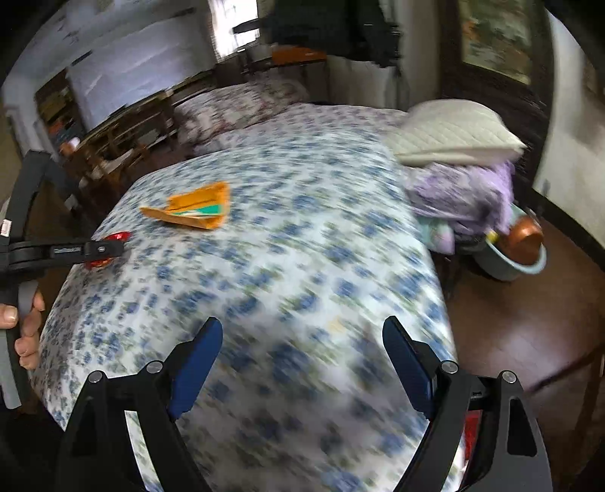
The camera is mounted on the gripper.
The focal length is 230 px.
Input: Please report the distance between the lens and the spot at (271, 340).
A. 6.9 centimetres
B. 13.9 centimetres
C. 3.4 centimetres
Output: B.
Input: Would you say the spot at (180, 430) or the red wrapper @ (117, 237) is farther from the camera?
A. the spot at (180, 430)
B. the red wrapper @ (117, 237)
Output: B.
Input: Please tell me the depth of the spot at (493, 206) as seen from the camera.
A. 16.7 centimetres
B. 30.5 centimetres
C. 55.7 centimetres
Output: B.
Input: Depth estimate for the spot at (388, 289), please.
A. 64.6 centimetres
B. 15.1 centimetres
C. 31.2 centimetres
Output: B.
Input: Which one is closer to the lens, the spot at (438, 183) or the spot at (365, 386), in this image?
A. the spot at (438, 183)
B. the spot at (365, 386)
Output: B.
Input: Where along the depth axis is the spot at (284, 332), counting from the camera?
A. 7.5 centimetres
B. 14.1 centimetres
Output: B.
